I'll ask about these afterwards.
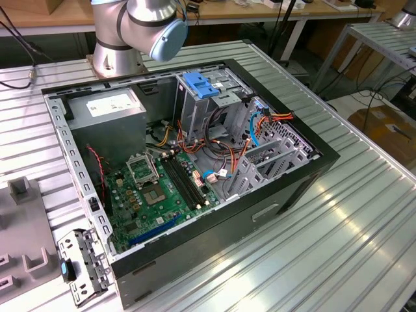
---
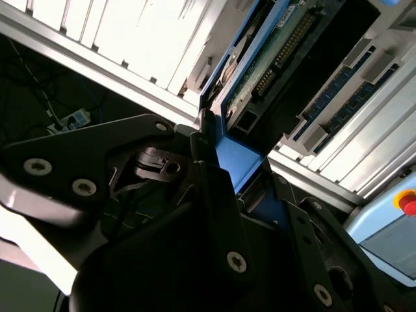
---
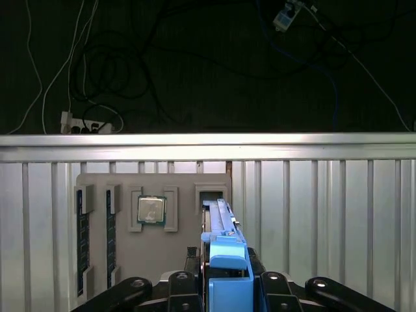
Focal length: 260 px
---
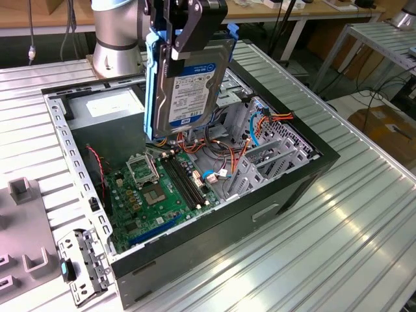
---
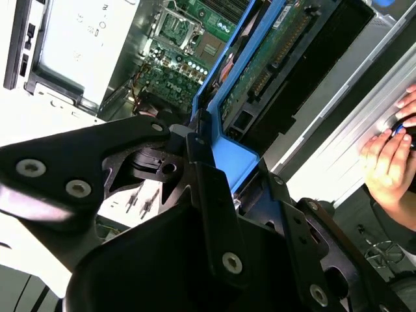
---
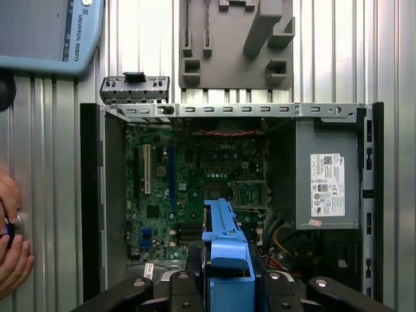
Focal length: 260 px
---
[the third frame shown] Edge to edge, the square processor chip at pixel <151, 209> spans 35 mm.
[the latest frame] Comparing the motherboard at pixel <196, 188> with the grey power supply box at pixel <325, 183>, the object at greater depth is the motherboard.
